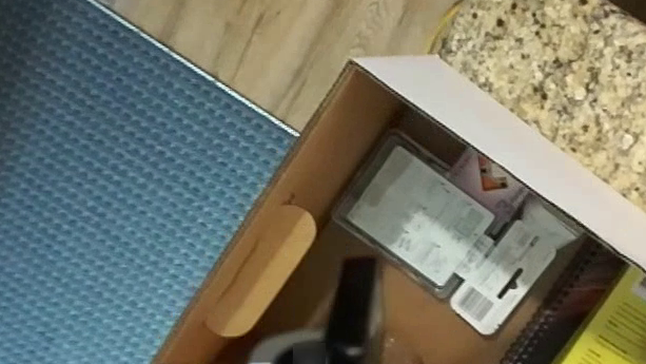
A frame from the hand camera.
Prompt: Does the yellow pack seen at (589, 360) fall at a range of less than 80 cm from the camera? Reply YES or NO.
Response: YES.

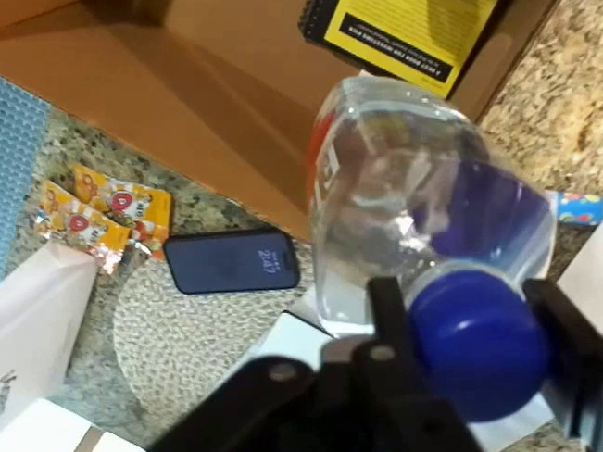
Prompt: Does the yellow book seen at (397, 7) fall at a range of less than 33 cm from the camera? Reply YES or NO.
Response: NO.

